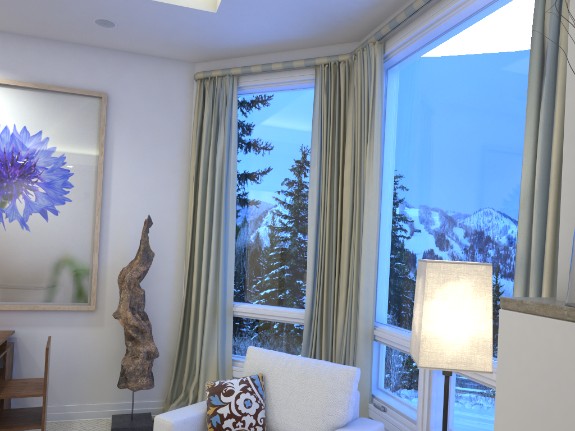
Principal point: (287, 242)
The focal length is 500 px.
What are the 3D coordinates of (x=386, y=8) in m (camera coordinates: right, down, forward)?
(0.52, -1.23, 2.61)

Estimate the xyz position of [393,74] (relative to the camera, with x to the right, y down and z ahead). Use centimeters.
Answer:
(59, -94, 278)

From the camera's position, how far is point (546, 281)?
1483 millimetres

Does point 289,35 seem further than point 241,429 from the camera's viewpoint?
Yes

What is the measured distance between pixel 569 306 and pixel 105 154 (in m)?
3.07

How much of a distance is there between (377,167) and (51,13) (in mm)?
2071

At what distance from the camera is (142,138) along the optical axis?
3437mm

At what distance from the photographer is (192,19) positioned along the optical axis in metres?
2.85

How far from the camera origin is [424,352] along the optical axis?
4.78 ft

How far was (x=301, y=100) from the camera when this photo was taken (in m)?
3.27

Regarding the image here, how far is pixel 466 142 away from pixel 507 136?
0.24 m

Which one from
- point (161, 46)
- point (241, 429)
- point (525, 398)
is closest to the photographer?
point (525, 398)

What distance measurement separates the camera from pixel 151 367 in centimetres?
320

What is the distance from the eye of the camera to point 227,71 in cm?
333

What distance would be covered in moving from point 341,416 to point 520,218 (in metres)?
1.11

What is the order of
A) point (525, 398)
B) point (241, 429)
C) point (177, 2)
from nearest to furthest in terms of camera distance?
point (525, 398) → point (241, 429) → point (177, 2)

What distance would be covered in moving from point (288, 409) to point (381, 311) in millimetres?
823

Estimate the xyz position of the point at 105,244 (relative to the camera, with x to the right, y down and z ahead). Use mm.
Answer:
(-1230, 15, 3368)

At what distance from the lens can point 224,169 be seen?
3316 millimetres

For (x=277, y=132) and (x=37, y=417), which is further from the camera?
(x=277, y=132)

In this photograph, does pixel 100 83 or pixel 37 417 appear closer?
pixel 37 417

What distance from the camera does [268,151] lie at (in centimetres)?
337

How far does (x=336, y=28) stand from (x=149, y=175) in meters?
1.57
